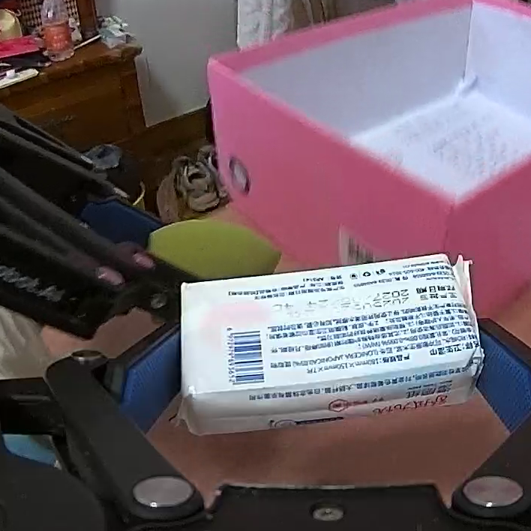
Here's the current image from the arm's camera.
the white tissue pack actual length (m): 0.069
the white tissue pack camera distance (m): 0.124
